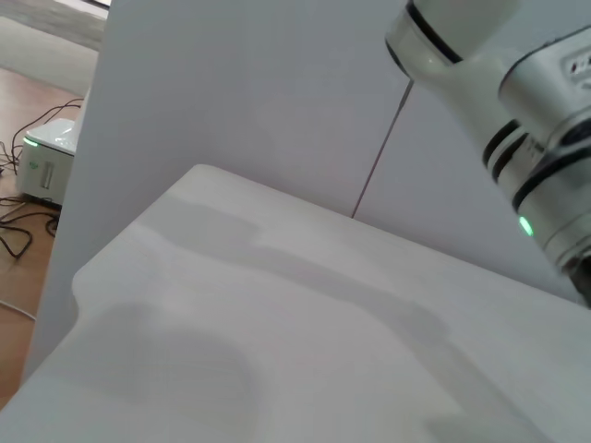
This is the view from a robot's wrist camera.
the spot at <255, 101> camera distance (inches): 27.6
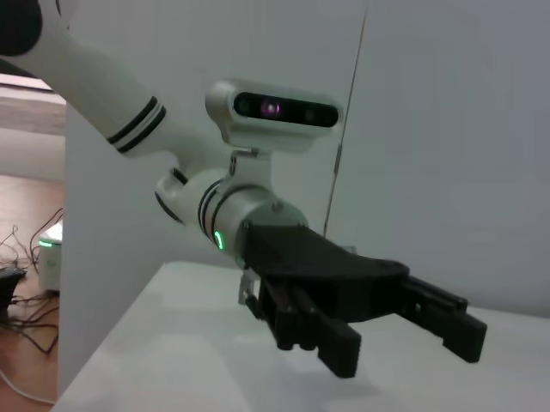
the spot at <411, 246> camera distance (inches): 28.9
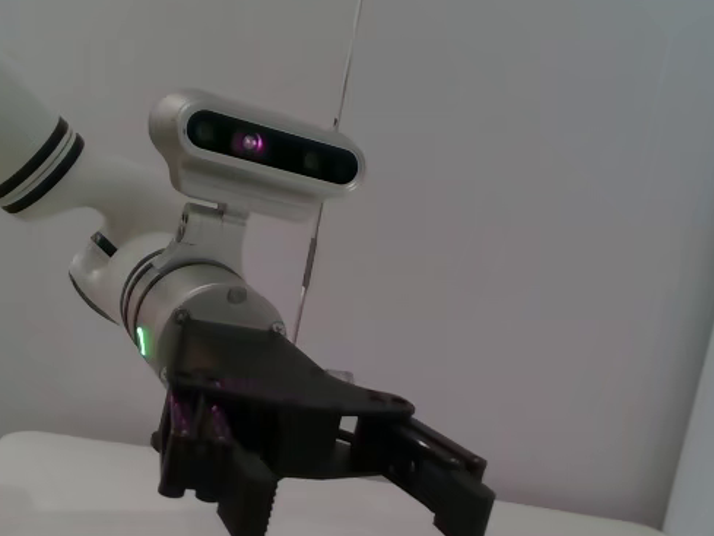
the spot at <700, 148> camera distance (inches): 29.5
